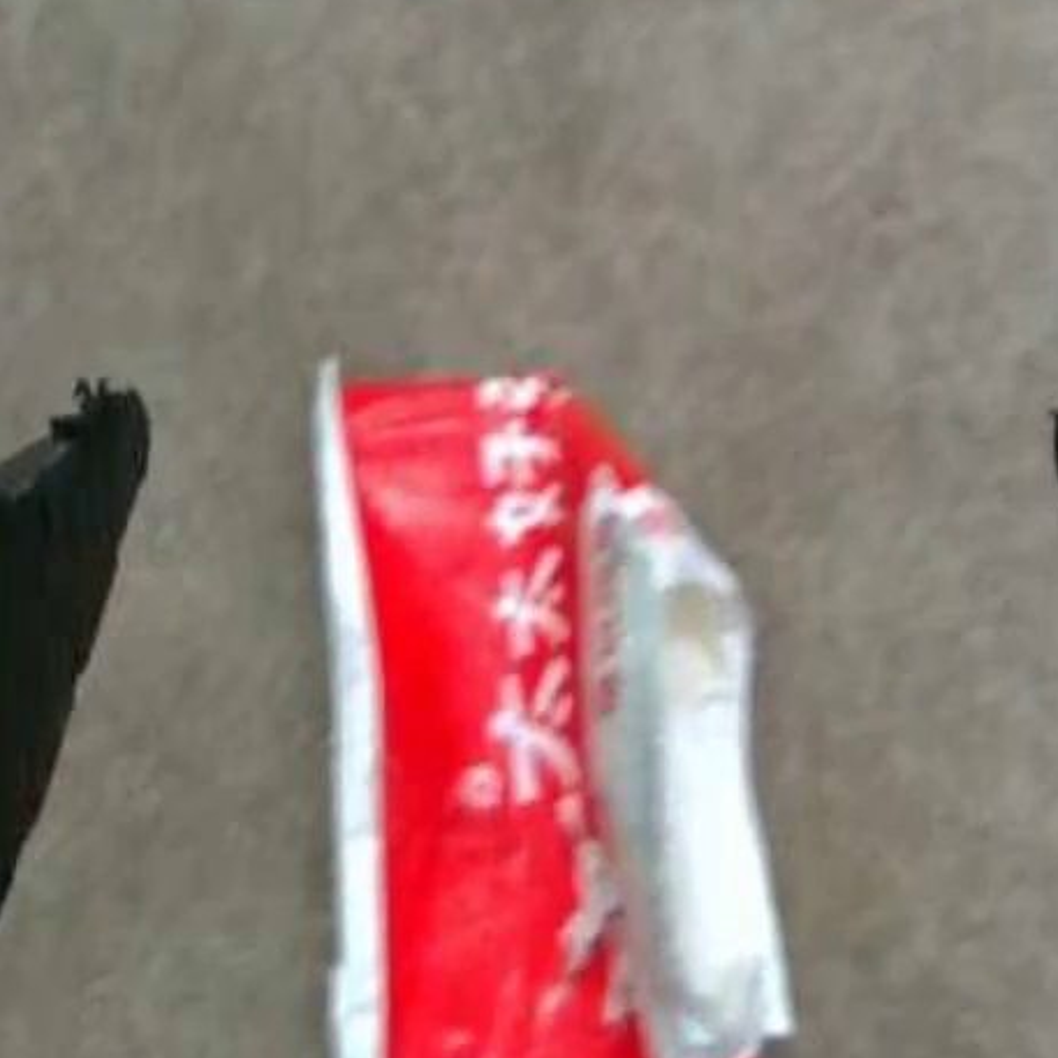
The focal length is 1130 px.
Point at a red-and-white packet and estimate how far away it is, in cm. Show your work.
Position in the image: (505, 880)
Opposite edges: (335, 768), (744, 758)
Size in the image = sqrt((744 - 335)^2 + (768 - 758)^2) = 409 px
Physical size: about 8.7 cm
Depth = focal length * physical size / size in the image = 1130 * 8.7 / 409 = 24.0 cm
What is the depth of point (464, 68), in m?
0.33
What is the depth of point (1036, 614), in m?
0.30
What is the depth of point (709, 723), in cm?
23.7
